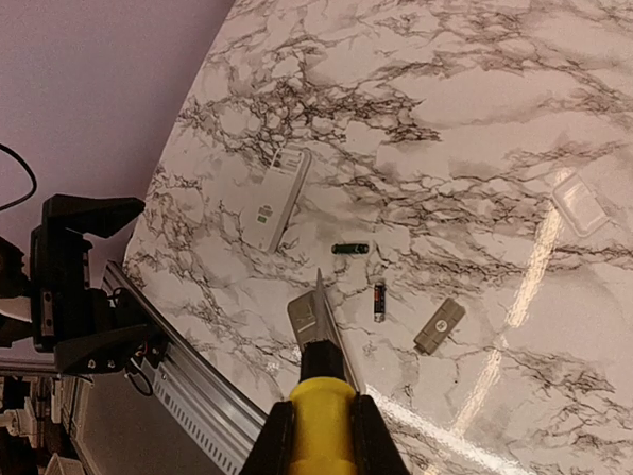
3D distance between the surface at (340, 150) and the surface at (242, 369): 31 cm.
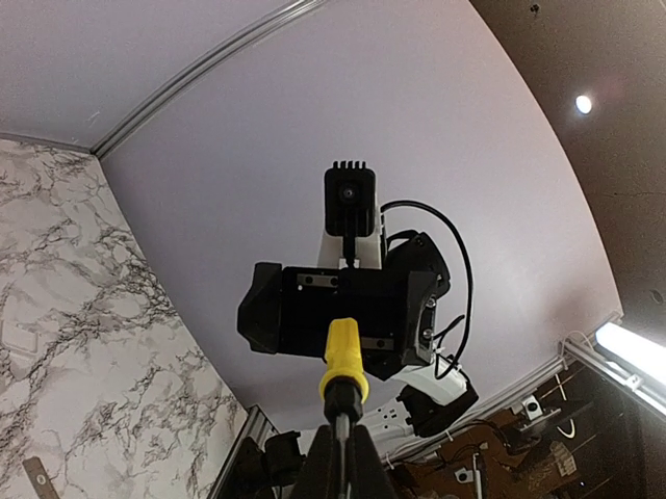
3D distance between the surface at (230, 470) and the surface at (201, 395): 16 cm.
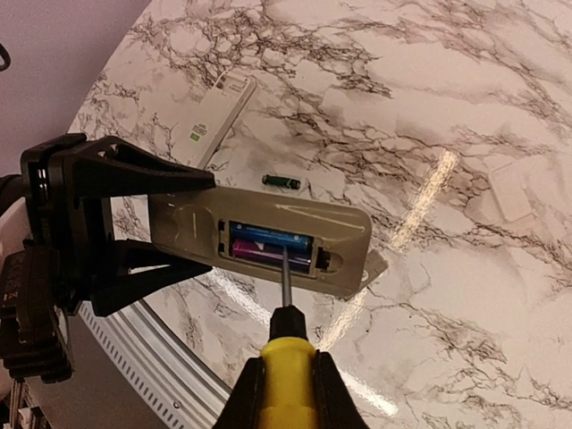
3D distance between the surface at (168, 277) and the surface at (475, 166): 29 cm.
